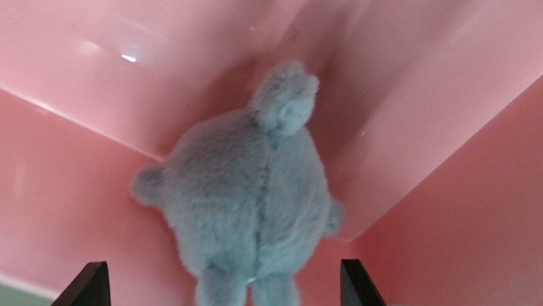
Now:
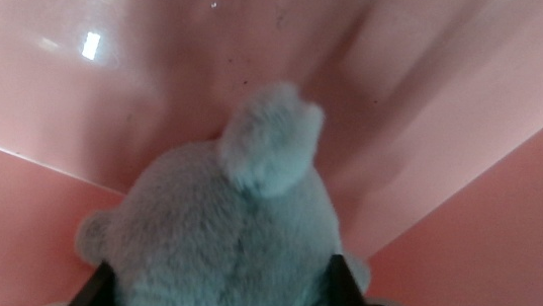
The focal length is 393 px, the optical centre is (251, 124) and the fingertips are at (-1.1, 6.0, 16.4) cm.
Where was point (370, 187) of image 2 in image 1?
[360, 165]
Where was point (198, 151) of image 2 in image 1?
[232, 113]
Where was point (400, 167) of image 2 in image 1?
[382, 148]
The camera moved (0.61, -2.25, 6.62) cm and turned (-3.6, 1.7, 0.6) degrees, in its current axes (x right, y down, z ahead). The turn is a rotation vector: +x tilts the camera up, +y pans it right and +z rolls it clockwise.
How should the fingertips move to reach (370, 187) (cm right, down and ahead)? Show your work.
Same point in image 1: (360, 165)
Lens distortion: small
Without the rotation = (360, 165) rotated by (3.6, -1.7, -0.6) degrees = (347, 139)
Parallax in y = 139 - 187 = -48 px
Pixels from centre = 139 - 124 = 15 px
Depth = (focal length * move down - pixels from centre * move ahead) / parallax = (393 * (-2.25) - 15 * 6.62) / (-48) = (-884.25 - 99.3) / (-48) = -983.55 / (-48) = 20.5 cm
Right of the camera = (x - centre x) * depth / focal length = (370 - 251) * 20.5 / 393 = 6.2 cm
Down from the camera = (y - centre y) * depth / focal length = (187 - 124) * 20.5 / 393 = 3.3 cm
From the fingertips = (right, down, depth) - fingertips = (6.2, 3.3, 20.5) - (-1.1, 6.0, 16.4) = (7.3, -2.7, 4.1) cm
Between the fingers? no
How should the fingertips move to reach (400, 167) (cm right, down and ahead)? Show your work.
Same point in image 1: (382, 148)
Lens distortion: small
Without the rotation = (382, 148) rotated by (3.6, -1.7, -0.6) degrees = (369, 122)
Parallax in y = 122 - 167 = -45 px
Pixels from centre = 122 - 124 = -2 px
Depth = (focal length * move down - pixels from centre * move ahead) / parallax = (393 * (-2.25) - (-2) * 6.62) / (-45) = (-884.25 - (-13.24)) / (-45) = -871.01 / (-45) = 19.4 cm
Right of the camera = (x - centre x) * depth / focal length = (400 - 251) * 19.4 / 393 = 7.4 cm
Down from the camera = (y - centre y) * depth / focal length = (167 - 124) * 19.4 / 393 = 2.1 cm
From the fingertips = (right, down, depth) - fingertips = (7.4, 2.1, 19.4) - (-1.1, 6.0, 16.4) = (8.5, -3.9, 3.0) cm
Between the fingers? no
